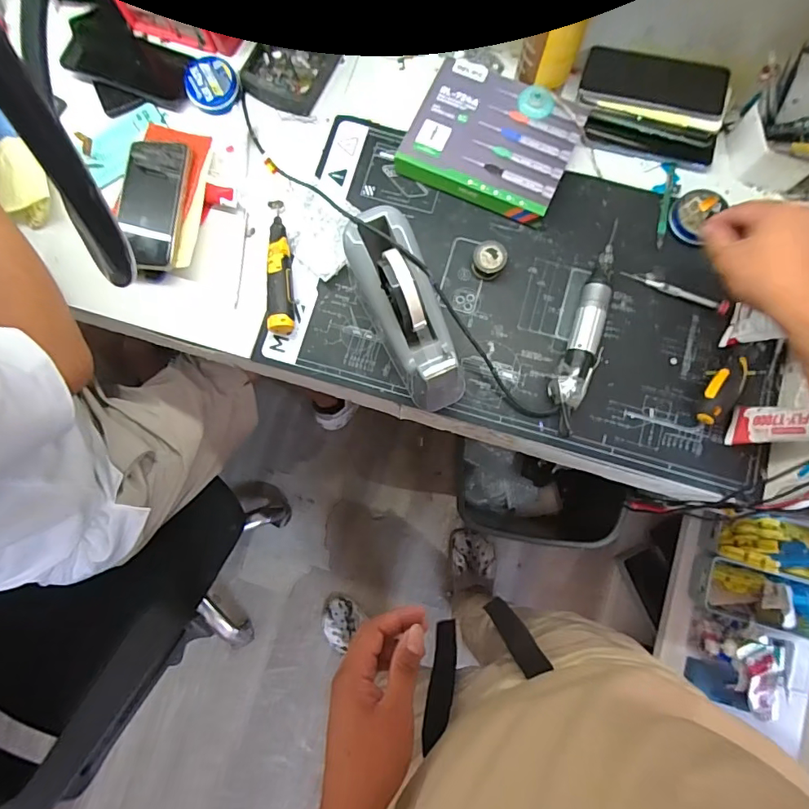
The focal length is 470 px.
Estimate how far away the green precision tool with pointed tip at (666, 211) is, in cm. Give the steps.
Opposite edges: (671, 164), (660, 247)
Real size across the view ≈ 10.2 cm
Size in pixels = sqrt((671 - 660)^2 + (247 - 164)^2) = 84 px
Distance from the camera = focal length * real size / size in pixels = 470 * 10.2 / 84 = 57.1 cm
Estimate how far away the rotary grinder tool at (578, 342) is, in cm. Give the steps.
Opposite edges: (616, 222), (552, 404)
Real size across the view ≈ 22.3 cm
Size in pixels = sqrt((616 - 552)^2 + (404 - 222)^2) = 193 px
Distance from the camera = focal length * real size / size in pixels = 470 * 22.3 / 193 = 54.3 cm
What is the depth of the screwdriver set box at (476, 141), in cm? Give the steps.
Opposite edges: (418, 108), (566, 169)
Real size across the view ≈ 19.6 cm
Size in pixels = sqrt((566 - 418)^2 + (169 - 108)^2) = 160 px
Distance from the camera = focal length * real size / size in pixels = 470 * 19.6 / 160 = 57.6 cm
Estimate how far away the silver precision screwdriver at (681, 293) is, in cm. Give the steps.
Opposite edges: (620, 272), (729, 309)
Real size across the view ≈ 13.5 cm
Size in pixels = sqrt((729 - 620)^2 + (309 - 272)^2) = 115 px
Distance from the camera = focal length * real size / size in pixels = 470 * 13.5 / 115 = 55.2 cm
